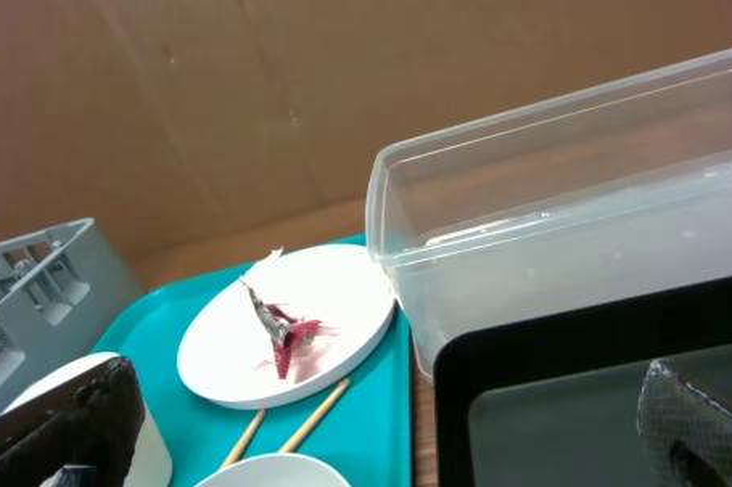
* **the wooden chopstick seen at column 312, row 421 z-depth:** 33.1 cm
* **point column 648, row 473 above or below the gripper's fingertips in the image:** Below
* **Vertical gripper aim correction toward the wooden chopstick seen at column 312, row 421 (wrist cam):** Down
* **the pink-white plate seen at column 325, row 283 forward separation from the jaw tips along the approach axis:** 31.3 cm
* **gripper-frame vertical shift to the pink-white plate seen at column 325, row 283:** Down by 18.9 cm
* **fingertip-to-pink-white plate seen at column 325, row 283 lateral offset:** Left by 5.7 cm
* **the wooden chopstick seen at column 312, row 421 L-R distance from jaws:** Left by 4.9 cm
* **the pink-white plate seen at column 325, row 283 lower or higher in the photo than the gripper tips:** Higher
